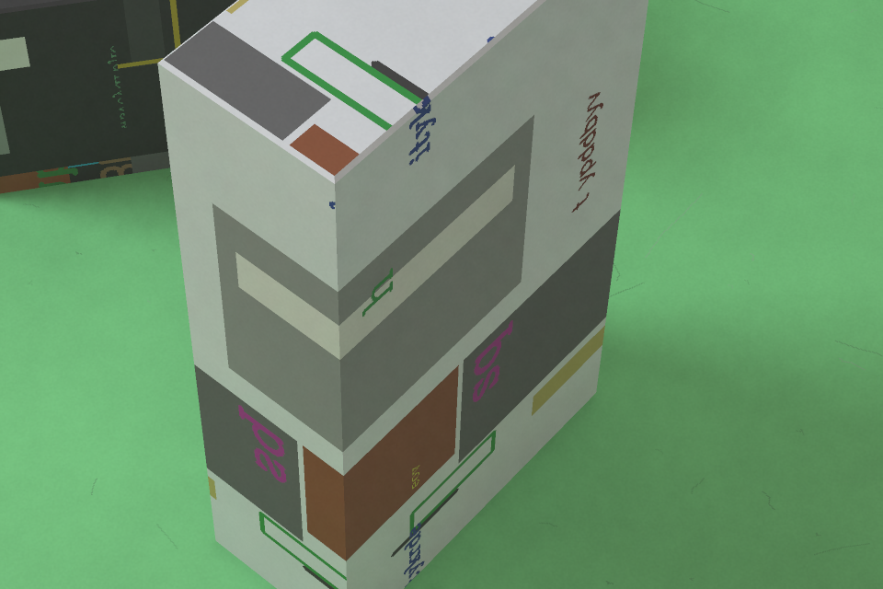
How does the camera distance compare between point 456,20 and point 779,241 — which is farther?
point 779,241

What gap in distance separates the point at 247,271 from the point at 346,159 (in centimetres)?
5.0

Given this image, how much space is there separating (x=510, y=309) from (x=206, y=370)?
66 mm

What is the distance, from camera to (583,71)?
43.4cm

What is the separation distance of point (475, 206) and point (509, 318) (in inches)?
2.07

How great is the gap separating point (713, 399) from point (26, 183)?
18.8cm

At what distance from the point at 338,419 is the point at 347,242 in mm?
54

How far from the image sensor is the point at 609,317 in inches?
22.29

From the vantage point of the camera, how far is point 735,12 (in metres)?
0.631

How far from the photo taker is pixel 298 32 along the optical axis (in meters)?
0.396

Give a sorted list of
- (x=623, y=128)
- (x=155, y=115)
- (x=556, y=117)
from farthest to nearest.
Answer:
(x=155, y=115) → (x=623, y=128) → (x=556, y=117)

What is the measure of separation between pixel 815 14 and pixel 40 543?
0.874 ft

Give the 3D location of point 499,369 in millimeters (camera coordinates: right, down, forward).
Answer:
(13, 16, 488)

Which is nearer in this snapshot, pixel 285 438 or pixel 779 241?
pixel 285 438

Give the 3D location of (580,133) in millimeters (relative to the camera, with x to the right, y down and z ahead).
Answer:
(28, -33, 451)

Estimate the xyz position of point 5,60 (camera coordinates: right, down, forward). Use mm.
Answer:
(-107, -58, 547)

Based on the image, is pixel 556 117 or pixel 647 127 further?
pixel 647 127

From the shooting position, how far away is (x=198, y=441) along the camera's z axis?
1.777 ft

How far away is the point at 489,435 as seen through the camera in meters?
0.507

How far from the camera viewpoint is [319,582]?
49.6cm

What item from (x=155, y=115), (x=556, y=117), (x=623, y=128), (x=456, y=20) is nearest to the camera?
(x=456, y=20)

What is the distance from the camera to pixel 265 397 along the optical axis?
1.482 ft

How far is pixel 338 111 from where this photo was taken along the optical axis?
385 millimetres
